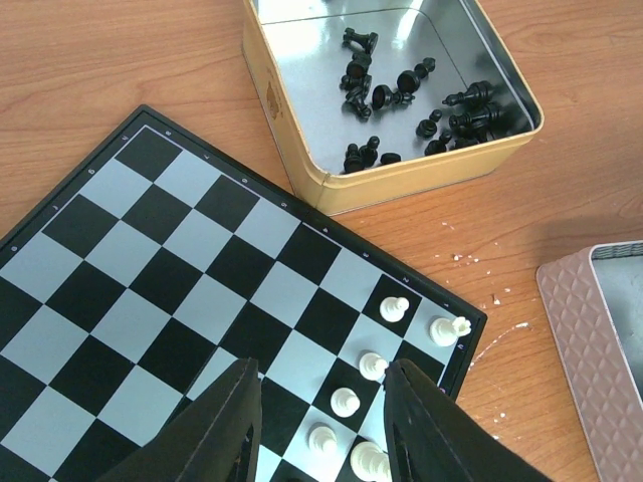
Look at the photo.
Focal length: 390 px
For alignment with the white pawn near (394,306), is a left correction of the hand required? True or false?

false

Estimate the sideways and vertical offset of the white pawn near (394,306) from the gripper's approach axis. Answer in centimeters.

4.4 centimeters right, then 6.6 centimeters down

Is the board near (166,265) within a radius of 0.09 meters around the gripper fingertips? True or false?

false

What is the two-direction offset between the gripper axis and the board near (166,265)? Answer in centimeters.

9.6 centimeters left, then 4.2 centimeters down

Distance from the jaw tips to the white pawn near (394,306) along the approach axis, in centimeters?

around 13.1 centimeters

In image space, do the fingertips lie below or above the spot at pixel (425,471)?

above

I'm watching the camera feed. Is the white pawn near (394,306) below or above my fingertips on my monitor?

above

